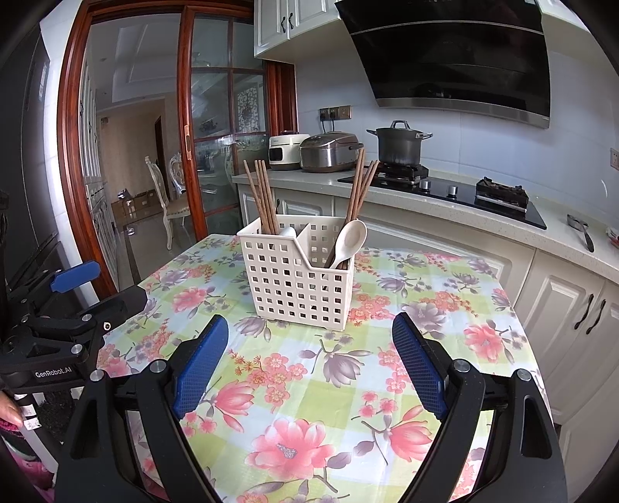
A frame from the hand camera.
point (x=449, y=238) depth (from camera): 63.9 cm
viewer distance to point (x=385, y=349): 30.2 cm
point (x=272, y=190) camera depth: 116.8 cm
point (x=306, y=307) depth from viewpoint: 33.1 cm
